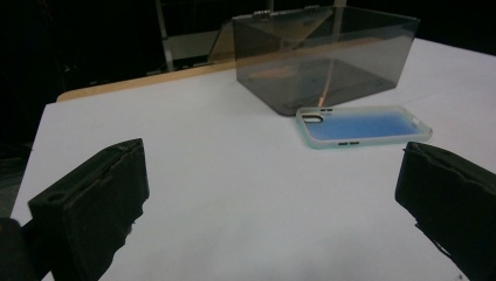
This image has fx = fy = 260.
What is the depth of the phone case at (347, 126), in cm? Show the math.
Physical size: about 15.6 cm
Edges: (300, 128), (425, 125)
Apparent size = sqrt((425 - 300)^2 + (128 - 125)^2) = 125 px
Distance from the camera = focal length * physical size / apparent size = 260 * 15.6 / 125 = 32.4 cm
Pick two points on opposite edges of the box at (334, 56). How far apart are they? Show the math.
Physical size: about 25.6 cm
Edges: (237, 67), (409, 49)
Apparent size = sqrt((409 - 237)^2 + (67 - 49)^2) = 173 px
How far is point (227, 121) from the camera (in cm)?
33.3
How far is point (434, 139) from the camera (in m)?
0.29
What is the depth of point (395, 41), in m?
0.34
